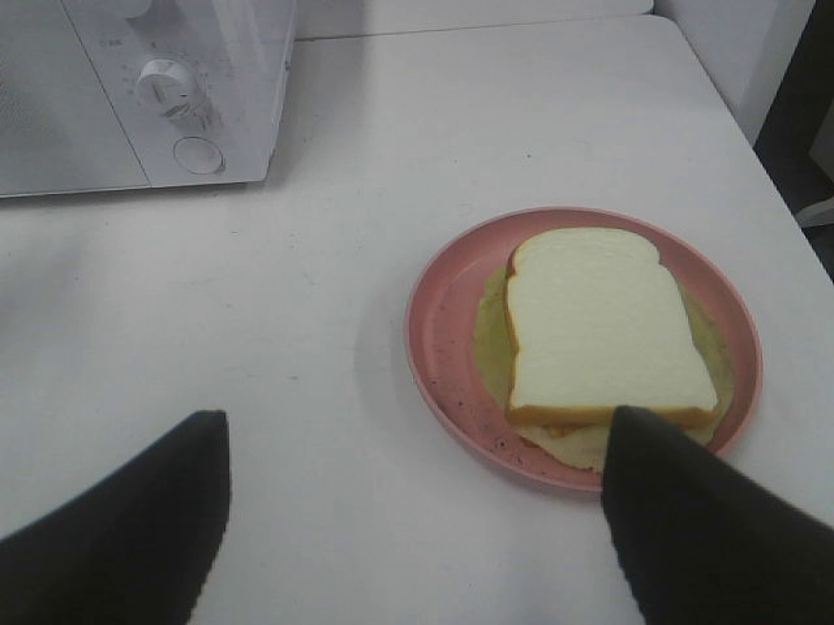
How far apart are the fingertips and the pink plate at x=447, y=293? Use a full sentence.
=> Measured at the fingertips, my distance to the pink plate at x=447, y=293 is 12.8 in.
